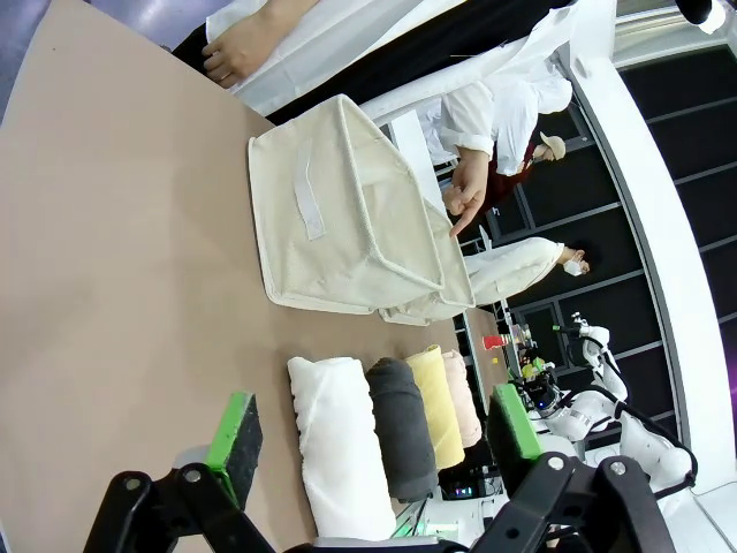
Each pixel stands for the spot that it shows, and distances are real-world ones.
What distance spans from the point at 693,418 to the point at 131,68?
4.409 m

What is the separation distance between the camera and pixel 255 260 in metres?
0.442

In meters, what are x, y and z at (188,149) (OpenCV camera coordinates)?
(-0.184, -0.138, 0.387)

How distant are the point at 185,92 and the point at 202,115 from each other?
1.32 inches

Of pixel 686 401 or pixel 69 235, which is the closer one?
pixel 69 235

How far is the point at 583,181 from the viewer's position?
3660mm

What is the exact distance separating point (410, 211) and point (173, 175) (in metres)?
0.420

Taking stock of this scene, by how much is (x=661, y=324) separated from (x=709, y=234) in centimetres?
102.2

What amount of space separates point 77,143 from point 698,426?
444.8 centimetres

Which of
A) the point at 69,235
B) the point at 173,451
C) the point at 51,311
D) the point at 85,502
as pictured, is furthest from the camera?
the point at 173,451

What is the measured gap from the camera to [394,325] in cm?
77.5

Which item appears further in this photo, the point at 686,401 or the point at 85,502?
the point at 686,401

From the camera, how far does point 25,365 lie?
7.37 inches

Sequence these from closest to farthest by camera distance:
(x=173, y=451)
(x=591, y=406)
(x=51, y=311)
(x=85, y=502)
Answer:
1. (x=85, y=502)
2. (x=51, y=311)
3. (x=173, y=451)
4. (x=591, y=406)

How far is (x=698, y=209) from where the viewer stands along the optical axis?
3.080 meters

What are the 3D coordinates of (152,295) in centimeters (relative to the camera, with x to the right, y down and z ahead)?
(-17.1, 1.0, 30.2)

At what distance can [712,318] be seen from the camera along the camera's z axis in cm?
297.3

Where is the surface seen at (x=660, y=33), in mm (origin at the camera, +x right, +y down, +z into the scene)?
(3081, -2624, 3016)

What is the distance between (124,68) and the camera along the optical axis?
0.318 meters

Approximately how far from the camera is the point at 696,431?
9.319ft

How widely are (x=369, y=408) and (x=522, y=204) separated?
12.786ft

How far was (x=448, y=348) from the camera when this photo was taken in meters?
1.088

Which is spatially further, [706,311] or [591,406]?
[706,311]
